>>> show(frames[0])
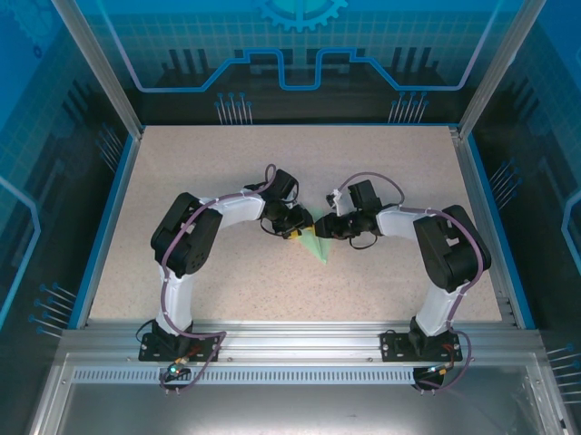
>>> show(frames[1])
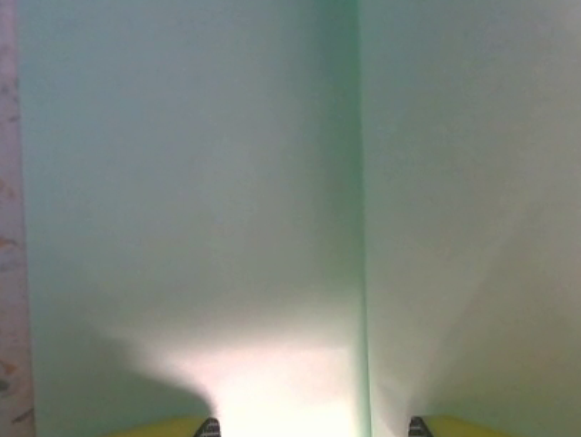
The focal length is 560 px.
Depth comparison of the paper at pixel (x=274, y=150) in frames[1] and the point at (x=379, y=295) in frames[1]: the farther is the point at (x=379, y=295) in frames[1].
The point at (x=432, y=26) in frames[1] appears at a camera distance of 7.9cm.
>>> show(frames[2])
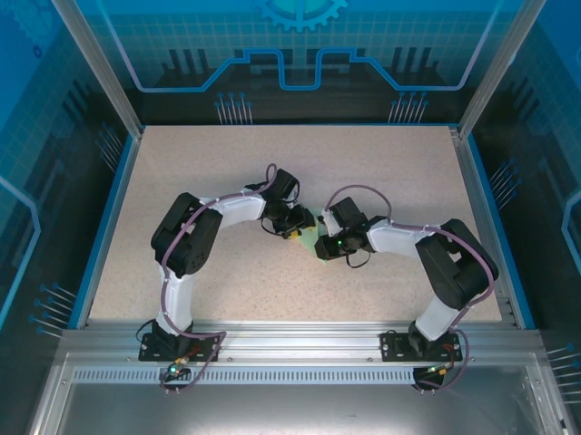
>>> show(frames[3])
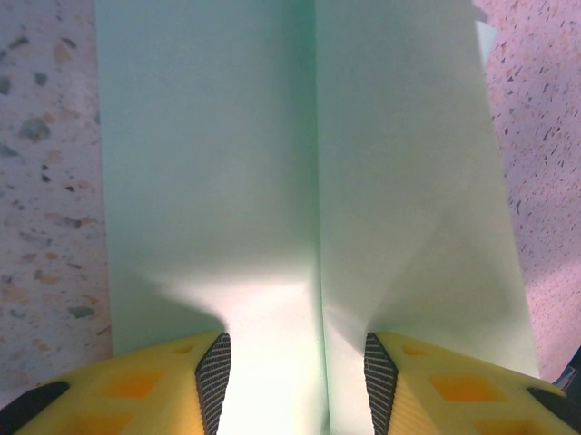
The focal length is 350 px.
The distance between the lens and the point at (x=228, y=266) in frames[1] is 8.0cm.
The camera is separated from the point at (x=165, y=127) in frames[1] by 6.6cm.
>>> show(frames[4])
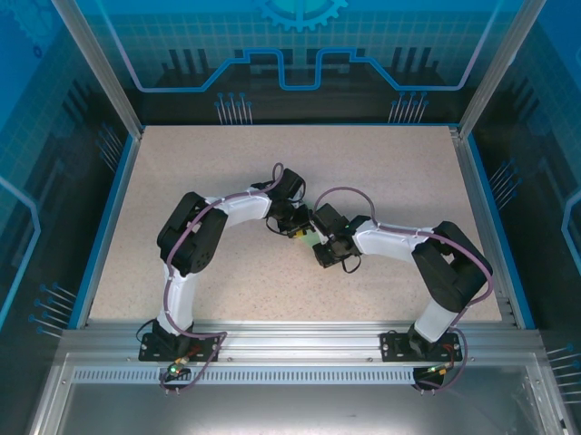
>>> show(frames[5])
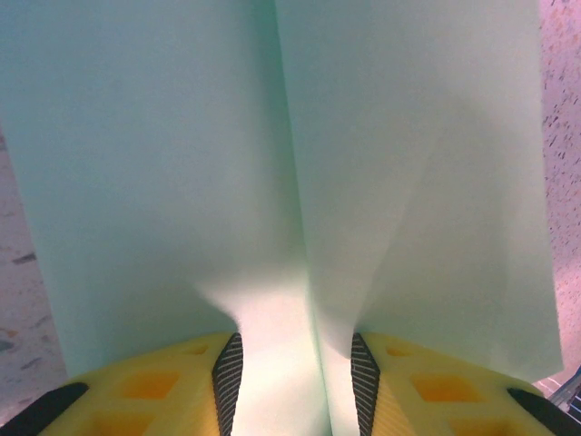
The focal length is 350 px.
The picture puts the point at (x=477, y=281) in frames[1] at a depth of 8.5cm.
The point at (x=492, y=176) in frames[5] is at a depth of 12.3cm.
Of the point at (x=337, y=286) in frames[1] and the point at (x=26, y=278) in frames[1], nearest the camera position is the point at (x=26, y=278) in frames[1].
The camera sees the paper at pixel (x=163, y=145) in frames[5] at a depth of 6.2cm.
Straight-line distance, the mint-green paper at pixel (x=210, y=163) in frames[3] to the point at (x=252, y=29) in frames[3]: 2.6cm.
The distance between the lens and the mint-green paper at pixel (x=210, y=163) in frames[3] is 7.0cm.
